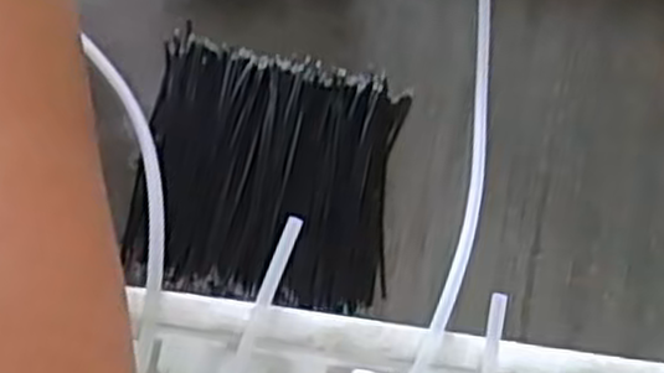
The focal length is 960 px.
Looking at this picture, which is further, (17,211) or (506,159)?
(506,159)

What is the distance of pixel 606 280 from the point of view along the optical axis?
0.29 m

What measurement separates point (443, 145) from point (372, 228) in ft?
0.12

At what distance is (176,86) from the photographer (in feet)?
1.03

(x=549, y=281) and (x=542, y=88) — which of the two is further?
(x=542, y=88)

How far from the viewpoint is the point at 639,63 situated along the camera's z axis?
31.6cm

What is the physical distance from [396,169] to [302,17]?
0.214ft

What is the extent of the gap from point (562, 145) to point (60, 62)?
6.39 inches

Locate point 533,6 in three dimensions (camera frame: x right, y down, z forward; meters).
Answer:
(0.069, -0.062, 0.327)

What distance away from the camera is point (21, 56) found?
0.21m

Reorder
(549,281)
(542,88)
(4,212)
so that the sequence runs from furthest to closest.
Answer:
1. (542,88)
2. (549,281)
3. (4,212)

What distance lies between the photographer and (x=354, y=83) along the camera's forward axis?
30.6cm

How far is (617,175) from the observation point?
0.996 ft

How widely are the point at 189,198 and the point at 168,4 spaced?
7.6 cm

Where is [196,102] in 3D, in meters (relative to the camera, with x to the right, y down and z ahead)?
(-0.043, -0.027, 0.313)

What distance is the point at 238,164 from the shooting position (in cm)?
30.1

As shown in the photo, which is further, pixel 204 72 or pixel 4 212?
pixel 204 72

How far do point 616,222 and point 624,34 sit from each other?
6.9cm

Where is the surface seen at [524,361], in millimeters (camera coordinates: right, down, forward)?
(48, 44, 237)

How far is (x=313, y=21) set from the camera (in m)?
0.33

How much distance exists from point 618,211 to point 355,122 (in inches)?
3.47

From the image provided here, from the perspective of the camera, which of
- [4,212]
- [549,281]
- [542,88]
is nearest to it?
[4,212]

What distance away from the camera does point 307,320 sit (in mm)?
243
